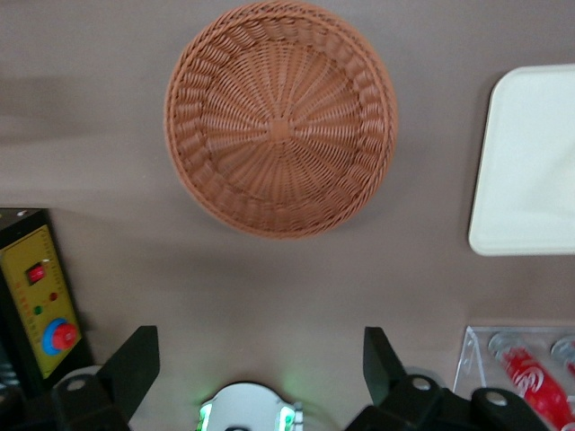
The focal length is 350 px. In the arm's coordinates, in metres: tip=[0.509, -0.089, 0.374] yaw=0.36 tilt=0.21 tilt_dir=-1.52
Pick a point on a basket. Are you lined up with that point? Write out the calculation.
Basket: at (282, 111)
Where the gripper would land: (296, 166)
Gap right in the picture ≈ -0.018 m
Gap up in the picture ≈ 0.074 m
Picture right, in the arm's axes = (cos(yaw), sin(yaw)) = (cos(0.36), sin(0.36)) = (0.936, 0.352)
Picture up, in the arm's axes = (-sin(yaw), cos(yaw)) = (-0.352, 0.936)
Move = gap right × picture right + gap up × picture up = -0.018 × (0.936, 0.352) + 0.074 × (-0.352, 0.936) = (-0.043, 0.063) m
Goal = tip + move = (0.509, -0.089) + (-0.043, 0.063) = (0.466, -0.026) m
Distance to move = √((-0.043)² + 0.063²) = 0.076 m
Lined up (within 0.02 m)? 0.076 ≥ 0.02, so no
